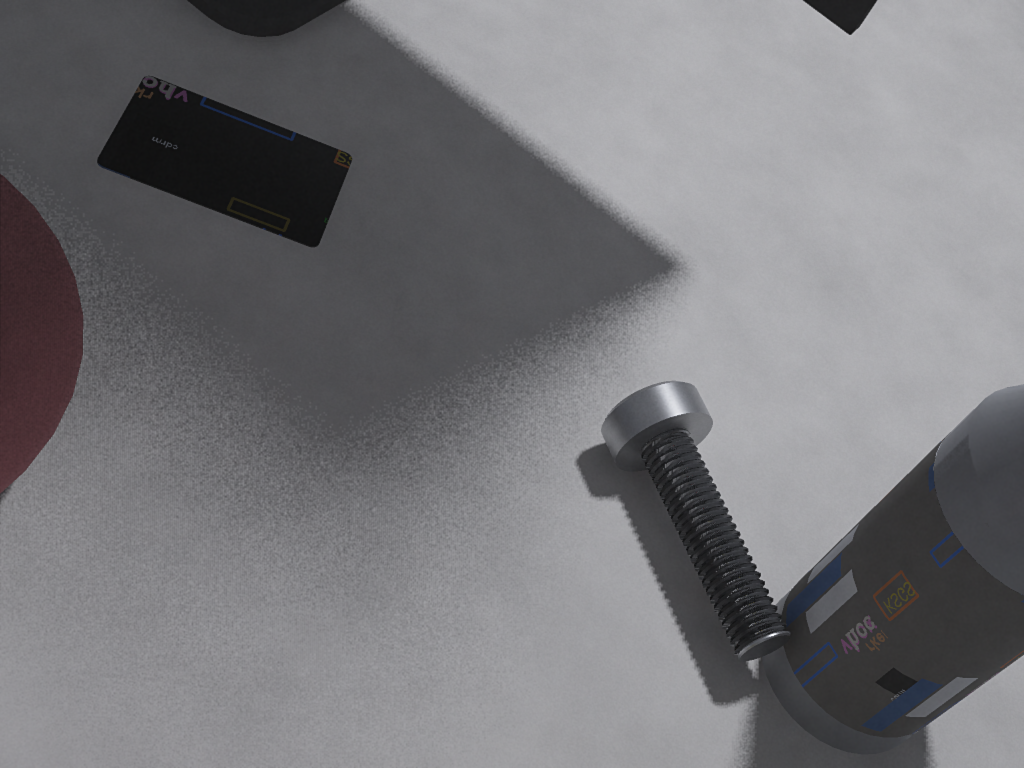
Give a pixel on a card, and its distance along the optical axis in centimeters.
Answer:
[227, 161], 55.4 centimeters

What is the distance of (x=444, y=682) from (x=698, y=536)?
0.10m

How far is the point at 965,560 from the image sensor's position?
413 mm

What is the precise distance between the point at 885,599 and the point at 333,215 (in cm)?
25.1

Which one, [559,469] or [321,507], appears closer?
[321,507]

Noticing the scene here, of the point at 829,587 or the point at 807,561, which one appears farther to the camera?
the point at 807,561

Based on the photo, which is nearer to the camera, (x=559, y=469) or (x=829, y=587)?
(x=829, y=587)

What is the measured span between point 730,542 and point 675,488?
0.087 feet

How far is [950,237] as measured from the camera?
0.68 metres

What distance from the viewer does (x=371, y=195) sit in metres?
0.57

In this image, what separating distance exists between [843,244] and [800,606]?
0.719 ft

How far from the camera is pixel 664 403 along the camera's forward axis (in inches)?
19.95

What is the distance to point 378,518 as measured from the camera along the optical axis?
1.591 ft

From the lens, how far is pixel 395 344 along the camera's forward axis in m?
0.53

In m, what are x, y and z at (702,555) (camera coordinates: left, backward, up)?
(-0.064, -0.492, -0.058)

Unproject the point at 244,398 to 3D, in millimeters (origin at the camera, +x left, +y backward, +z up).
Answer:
(91, -495, -5)

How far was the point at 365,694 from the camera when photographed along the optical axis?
0.45 metres

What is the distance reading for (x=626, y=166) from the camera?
63.1cm
